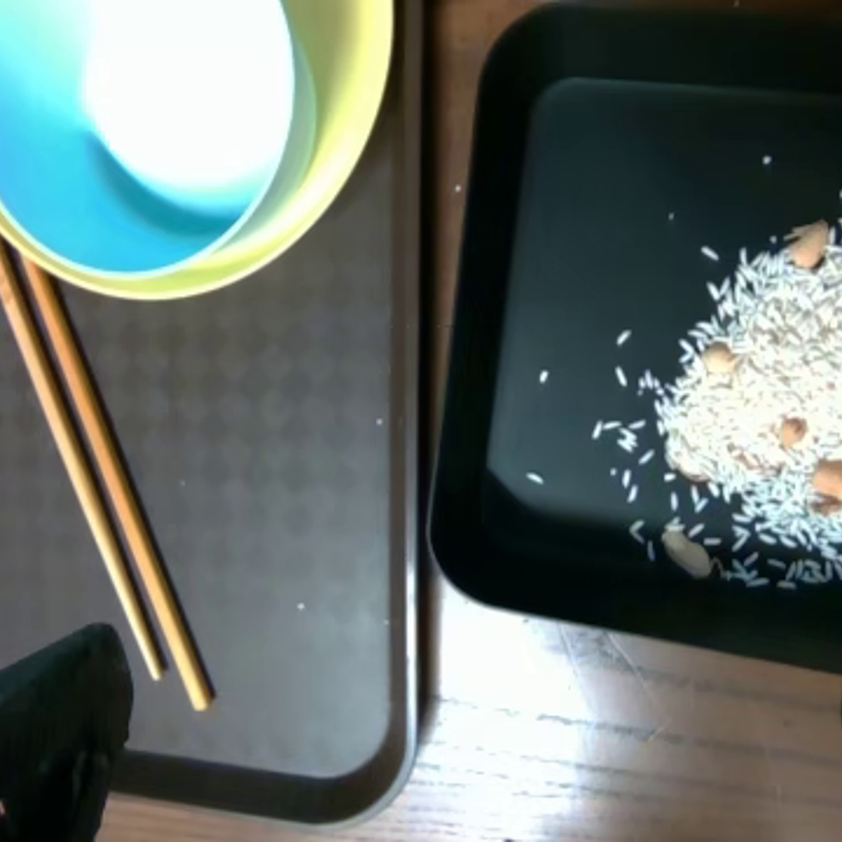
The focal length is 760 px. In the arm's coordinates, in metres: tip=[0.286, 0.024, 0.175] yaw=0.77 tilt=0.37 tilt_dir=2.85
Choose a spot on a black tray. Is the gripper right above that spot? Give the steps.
Black tray: at (642, 104)
Spot straight below the gripper: (574, 458)
Error right in the picture ≈ 0.021 m
Error up in the picture ≈ 0.122 m
Picture right, in the arm's axes = (cos(yaw), sin(yaw)) = (cos(0.77), sin(0.77)) = (0.718, 0.696)
Picture up, in the arm's axes = (-sin(yaw), cos(yaw)) = (-0.696, 0.718)
Move = error right × picture right + error up × picture up = 0.021 × (0.718, 0.696) + 0.122 × (-0.696, 0.718) = (-0.070, 0.102) m
Target = tip + move = (0.286, 0.024) + (-0.070, 0.102) = (0.216, 0.126) m
Length of the move = √((-0.070)² + 0.102²) = 0.124 m
Lined up (within 0.02 m)? 0.124 ≥ 0.02, so no
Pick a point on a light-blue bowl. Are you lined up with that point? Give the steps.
Light-blue bowl: at (118, 199)
Spot straight below the gripper: (574, 458)
Error right in the picture ≈ -0.173 m
Error up in the picture ≈ 0.096 m
Picture right, in the arm's axes = (cos(yaw), sin(yaw)) = (cos(0.77), sin(0.77)) = (0.718, 0.696)
Picture up, in the arm's axes = (-sin(yaw), cos(yaw)) = (-0.696, 0.718)
Move = error right × picture right + error up × picture up = -0.173 × (0.718, 0.696) + 0.096 × (-0.696, 0.718) = (-0.191, -0.051) m
Target = tip + move = (0.286, 0.024) + (-0.191, -0.051) = (0.095, -0.027) m
Length of the move = √((-0.191)² + (-0.051)²) = 0.198 m
Lined up (within 0.02 m)? 0.198 ≥ 0.02, so no
